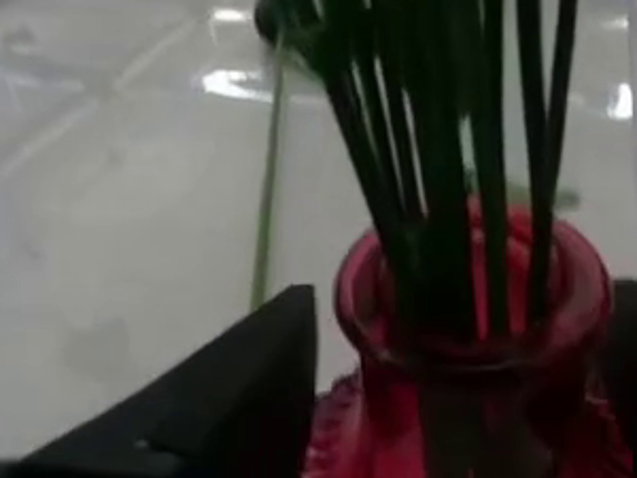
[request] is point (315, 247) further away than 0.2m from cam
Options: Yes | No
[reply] Yes
